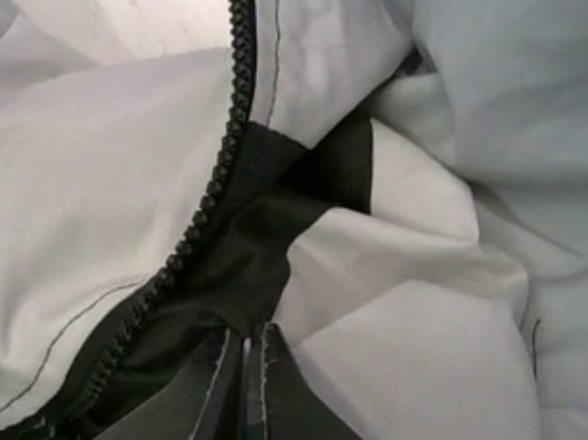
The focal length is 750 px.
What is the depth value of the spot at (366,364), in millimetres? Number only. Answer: 165
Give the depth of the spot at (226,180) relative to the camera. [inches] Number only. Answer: 6.7
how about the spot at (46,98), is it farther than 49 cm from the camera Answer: no
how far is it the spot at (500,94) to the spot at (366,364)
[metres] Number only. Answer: 0.074
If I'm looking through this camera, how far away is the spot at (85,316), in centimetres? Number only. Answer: 16.6
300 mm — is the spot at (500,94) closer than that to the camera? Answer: yes
